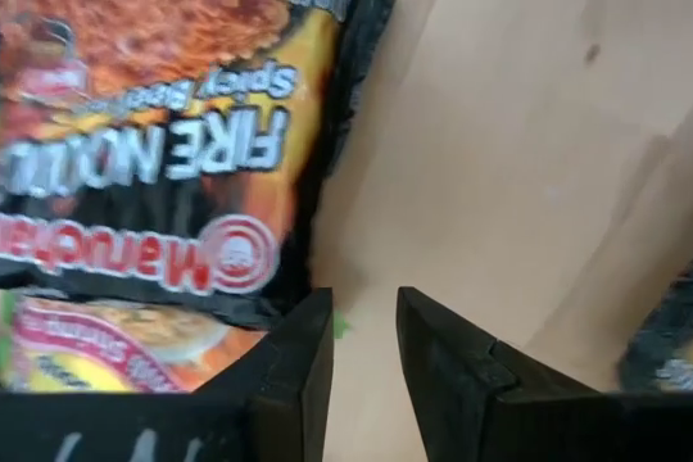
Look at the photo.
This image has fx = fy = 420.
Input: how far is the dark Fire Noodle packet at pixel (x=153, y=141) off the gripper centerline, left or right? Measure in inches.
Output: 2.6 in to the left.
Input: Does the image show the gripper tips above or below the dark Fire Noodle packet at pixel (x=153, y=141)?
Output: The gripper tips appear below the dark Fire Noodle packet at pixel (x=153, y=141) in the image.
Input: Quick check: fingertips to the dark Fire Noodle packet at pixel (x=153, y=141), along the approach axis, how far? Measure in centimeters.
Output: 3.1 cm from the fingertips.
